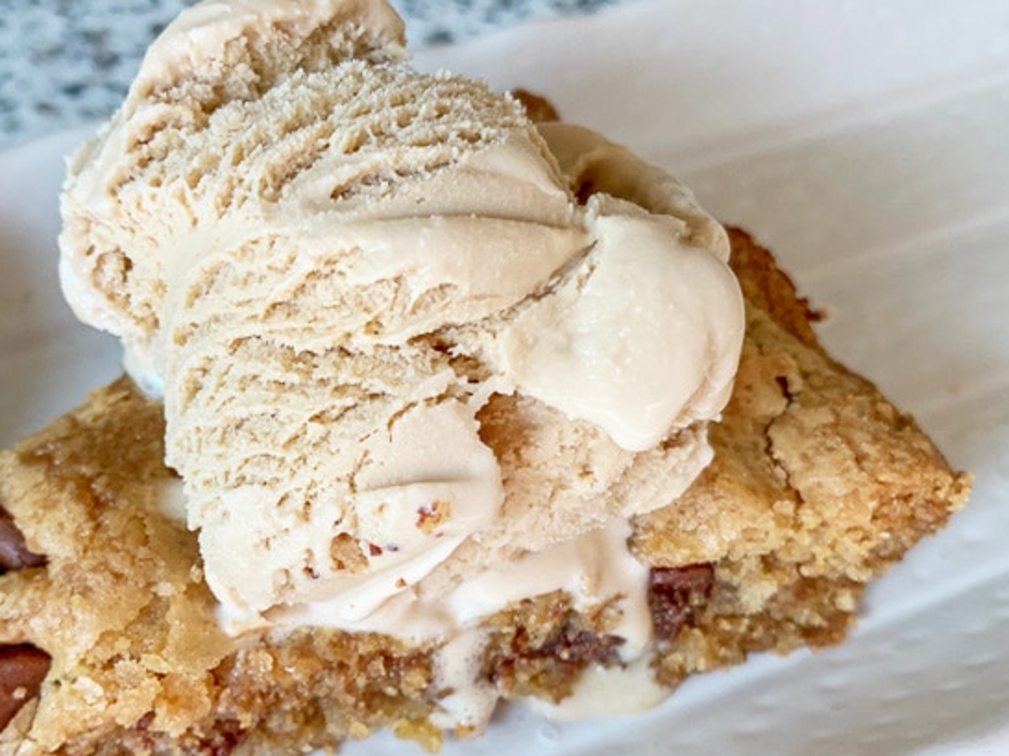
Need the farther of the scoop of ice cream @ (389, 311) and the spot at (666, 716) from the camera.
The spot at (666, 716)
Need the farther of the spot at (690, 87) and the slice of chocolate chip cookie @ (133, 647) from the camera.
The spot at (690, 87)
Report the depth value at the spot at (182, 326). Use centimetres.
~16.9 centimetres
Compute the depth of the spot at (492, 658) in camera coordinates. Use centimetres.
~18.5 centimetres
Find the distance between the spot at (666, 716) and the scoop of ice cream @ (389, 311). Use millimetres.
~56 millimetres
